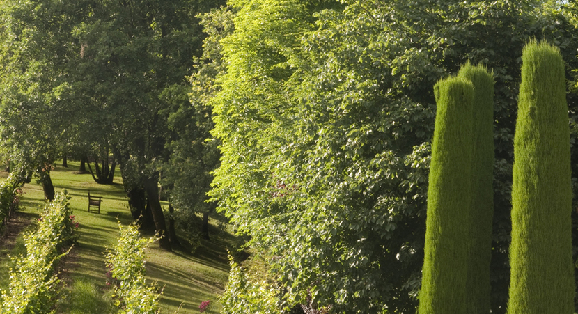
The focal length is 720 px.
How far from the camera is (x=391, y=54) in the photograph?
14927mm

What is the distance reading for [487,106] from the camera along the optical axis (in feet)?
42.7

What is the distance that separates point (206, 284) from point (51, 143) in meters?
8.69

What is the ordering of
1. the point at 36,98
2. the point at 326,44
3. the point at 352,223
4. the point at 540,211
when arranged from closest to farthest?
the point at 540,211 → the point at 352,223 → the point at 326,44 → the point at 36,98

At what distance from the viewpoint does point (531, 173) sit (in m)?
11.7

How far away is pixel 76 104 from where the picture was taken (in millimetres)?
26256

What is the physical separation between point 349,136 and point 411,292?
131 inches

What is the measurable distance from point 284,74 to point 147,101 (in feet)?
22.2

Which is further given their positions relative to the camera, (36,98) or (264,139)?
(36,98)

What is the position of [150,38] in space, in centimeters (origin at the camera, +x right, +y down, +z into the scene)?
(-528, -448, 2706)

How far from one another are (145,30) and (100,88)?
3.72 m

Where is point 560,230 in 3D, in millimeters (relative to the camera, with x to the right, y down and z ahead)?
(4225, 1146, 11525)

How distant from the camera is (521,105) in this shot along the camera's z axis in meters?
12.1

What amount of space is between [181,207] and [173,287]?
5.12 m

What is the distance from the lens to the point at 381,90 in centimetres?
1509

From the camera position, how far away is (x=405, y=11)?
51.6 ft

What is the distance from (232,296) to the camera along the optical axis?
47.1ft

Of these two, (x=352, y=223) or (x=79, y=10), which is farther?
(x=79, y=10)

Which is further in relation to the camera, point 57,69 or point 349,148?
point 57,69

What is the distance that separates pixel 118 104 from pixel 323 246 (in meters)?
14.3

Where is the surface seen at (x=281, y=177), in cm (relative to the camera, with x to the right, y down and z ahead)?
(-19, 50, 1726)

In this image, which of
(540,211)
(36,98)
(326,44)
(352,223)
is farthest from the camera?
(36,98)

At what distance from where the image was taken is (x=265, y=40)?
2152 cm
